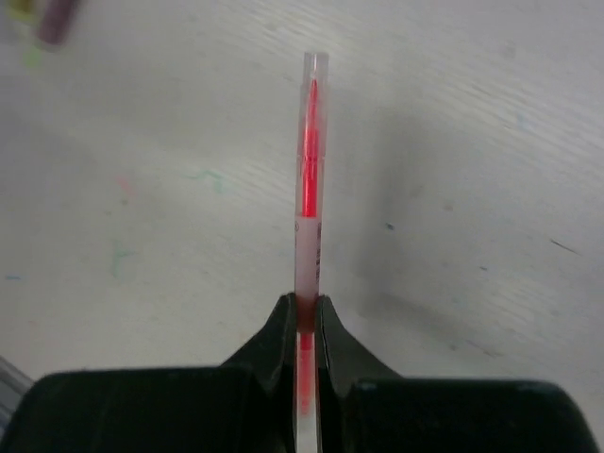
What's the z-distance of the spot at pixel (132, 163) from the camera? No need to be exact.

about 0.21 m

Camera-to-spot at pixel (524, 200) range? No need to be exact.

about 0.15 m

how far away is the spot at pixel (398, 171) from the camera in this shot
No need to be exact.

about 0.17 m

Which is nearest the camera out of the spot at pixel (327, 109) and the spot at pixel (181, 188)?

the spot at pixel (327, 109)

